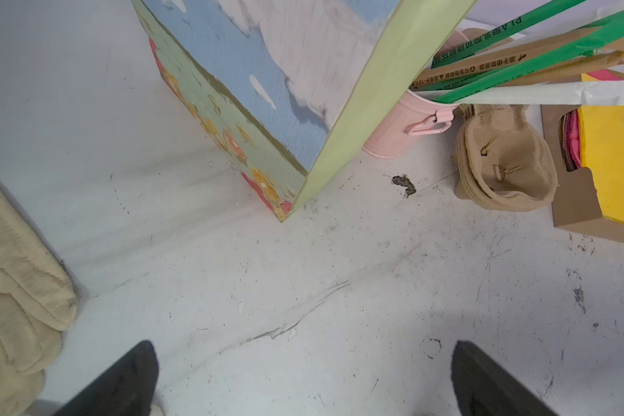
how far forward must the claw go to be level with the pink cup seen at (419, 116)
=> About 21.3 cm.
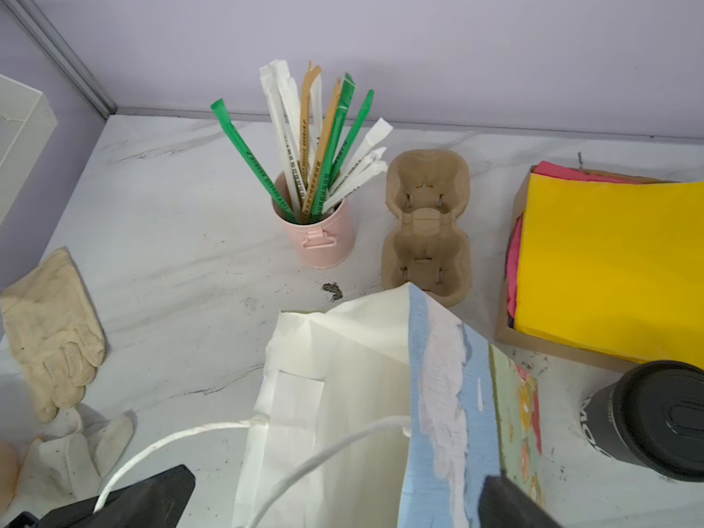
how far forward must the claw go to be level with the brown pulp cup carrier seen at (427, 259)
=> About 39.3 cm.
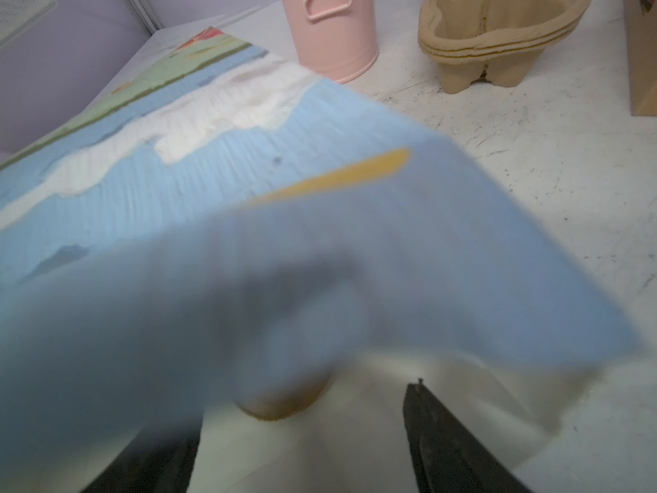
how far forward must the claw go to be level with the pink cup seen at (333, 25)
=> About 26.1 cm.
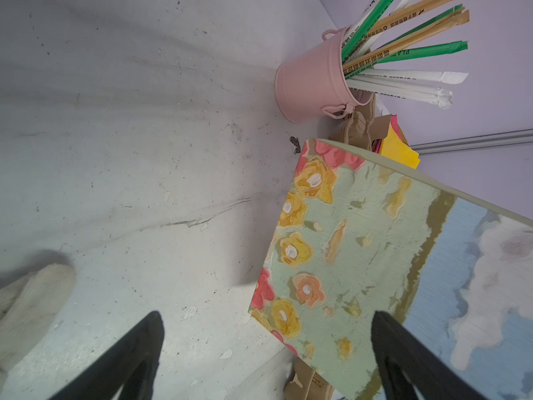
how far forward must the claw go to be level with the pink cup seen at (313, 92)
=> About 27.3 cm.
